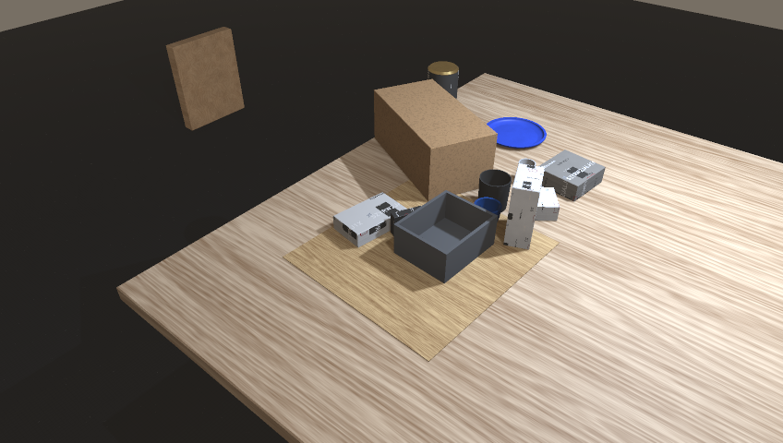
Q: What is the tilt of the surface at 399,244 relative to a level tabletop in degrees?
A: 90
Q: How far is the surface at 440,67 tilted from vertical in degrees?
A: 89
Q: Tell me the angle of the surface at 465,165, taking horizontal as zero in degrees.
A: 90
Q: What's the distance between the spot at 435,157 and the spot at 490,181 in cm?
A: 11.8
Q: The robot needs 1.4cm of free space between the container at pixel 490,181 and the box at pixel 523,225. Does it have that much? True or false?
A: True.
